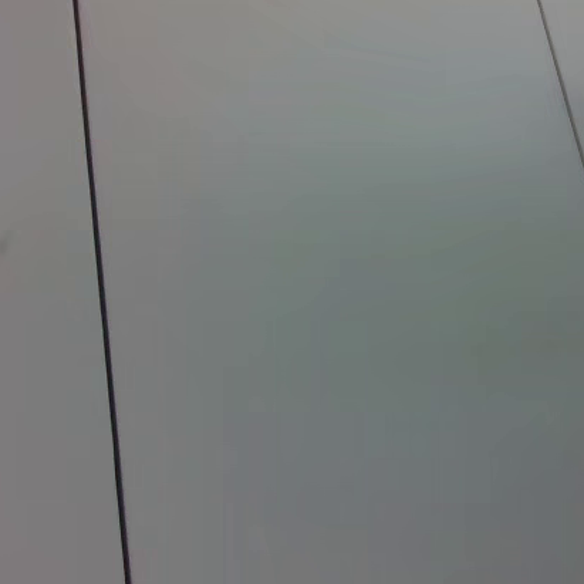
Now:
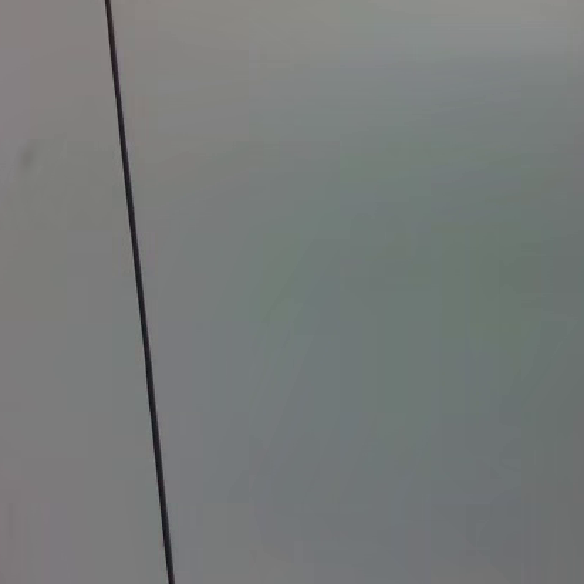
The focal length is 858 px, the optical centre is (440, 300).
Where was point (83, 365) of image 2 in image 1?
[51, 453]
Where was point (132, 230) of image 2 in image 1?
[103, 318]
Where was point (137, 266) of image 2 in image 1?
[107, 353]
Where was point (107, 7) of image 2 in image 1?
[83, 103]
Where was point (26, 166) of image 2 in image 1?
[0, 257]
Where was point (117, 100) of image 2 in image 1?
[91, 191]
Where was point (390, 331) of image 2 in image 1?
[356, 413]
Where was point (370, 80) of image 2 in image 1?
[337, 169]
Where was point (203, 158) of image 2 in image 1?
[175, 246]
